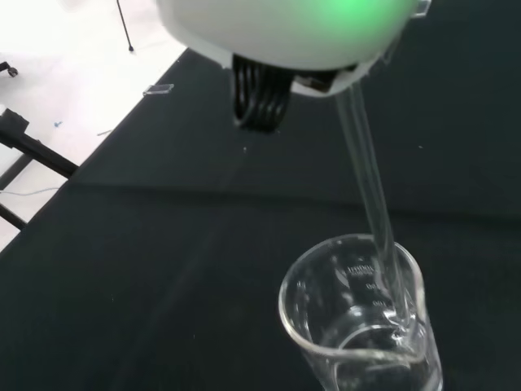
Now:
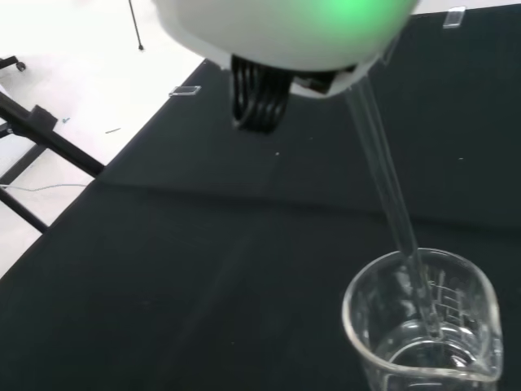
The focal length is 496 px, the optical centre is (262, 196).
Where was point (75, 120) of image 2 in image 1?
[67, 124]
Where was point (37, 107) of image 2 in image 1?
[7, 110]
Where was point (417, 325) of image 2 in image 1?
[362, 313]
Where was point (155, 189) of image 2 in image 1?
[125, 188]
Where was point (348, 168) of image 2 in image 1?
[312, 161]
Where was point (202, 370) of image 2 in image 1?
[163, 365]
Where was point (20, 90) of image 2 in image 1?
[12, 95]
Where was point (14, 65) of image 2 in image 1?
[6, 71]
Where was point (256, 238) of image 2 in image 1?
[221, 233]
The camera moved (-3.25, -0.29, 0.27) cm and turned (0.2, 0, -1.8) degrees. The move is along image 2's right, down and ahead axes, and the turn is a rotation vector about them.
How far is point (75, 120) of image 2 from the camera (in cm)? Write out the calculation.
Match in image 1: (67, 124)
Lens distortion: small
With the camera's turn undone = (67, 124) rotated by (-0.2, 0, 1.8) degrees = (69, 120)
Shift in x = 69 − 75 = -6 px, too small to triangulate
Estimated depth ≈ 256.4 cm
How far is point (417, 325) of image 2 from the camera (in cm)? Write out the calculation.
Match in image 1: (362, 313)
Lens distortion: small
With the camera's turn undone = (362, 313) rotated by (-0.2, 0, 1.8) degrees = (358, 318)
Shift in x = 358 − 417 = -59 px
Pixels from centre = 358 − 262 = 96 px
Depth = (focal length × move right − pixels from centre × move ahead) / shift = (496 × (-3.25) − 96 × 0.27) / (-59) = (-1612 − 25.92) / (-59) = -1637.92 / (-59) = 27.8 cm
